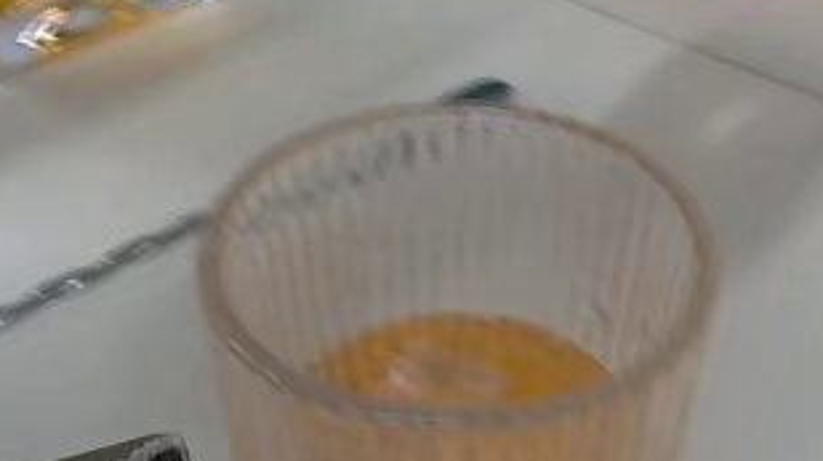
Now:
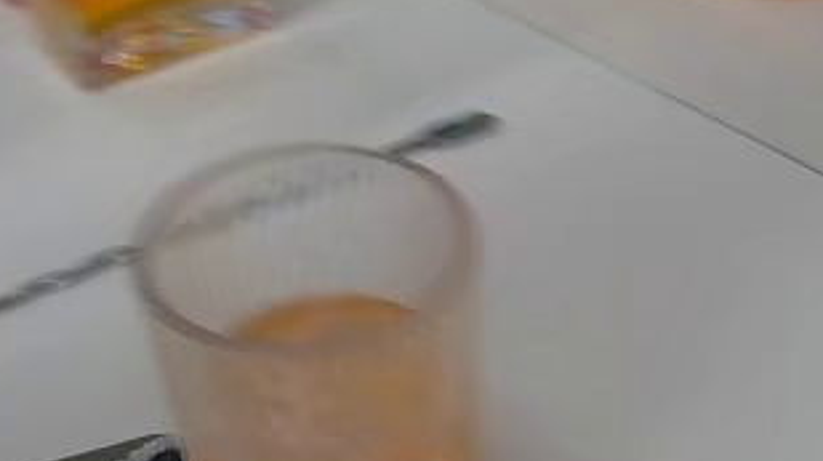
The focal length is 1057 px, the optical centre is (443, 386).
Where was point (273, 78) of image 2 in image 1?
[225, 54]
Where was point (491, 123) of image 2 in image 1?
[504, 91]
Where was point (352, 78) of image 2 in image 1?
[322, 48]
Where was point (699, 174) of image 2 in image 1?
[758, 134]
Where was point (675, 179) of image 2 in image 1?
[732, 142]
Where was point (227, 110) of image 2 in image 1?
[177, 94]
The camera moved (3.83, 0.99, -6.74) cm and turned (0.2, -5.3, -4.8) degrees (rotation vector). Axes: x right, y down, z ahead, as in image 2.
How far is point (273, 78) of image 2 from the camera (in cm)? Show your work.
Same point in image 1: (225, 54)
Lens distortion: small
Corrected for the turn = (225, 54) rotated by (-0.2, 5.3, 4.8) degrees = (353, 50)
Disparity in x = 353 - 273 = 80 px
Pixels from centre = 353 - 443 = -90 px
Depth = (focal length * move right - pixels from centre * move ahead) / disparity = (1057 * 3.83 - (-90) * (-6.74)) / 80 = (4048.31 - 606.6) / 80 = 3441.71 / 80 = 43.0 cm
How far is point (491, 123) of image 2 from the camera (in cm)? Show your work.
Same point in image 1: (504, 91)
Lens distortion: small
Corrected for the turn = (504, 91) rotated by (-0.2, 5.3, 4.8) degrees = (627, 102)
Disparity in x = 627 - 491 = 136 px
Pixels from centre = 627 - 443 = 184 px
Depth = (focal length * move right - pixels from centre * move ahead) / disparity = (1057 * 3.83 - 184 * (-6.74)) / 136 = (4048.31 - (-1240.16)) / 136 = 5288.47 / 136 = 38.9 cm
